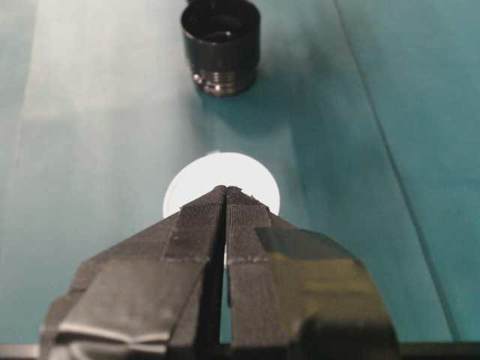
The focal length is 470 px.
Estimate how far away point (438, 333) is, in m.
0.33
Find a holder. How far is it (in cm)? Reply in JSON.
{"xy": [221, 45], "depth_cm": 38.4}
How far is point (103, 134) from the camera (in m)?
0.45
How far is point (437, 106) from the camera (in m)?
0.44
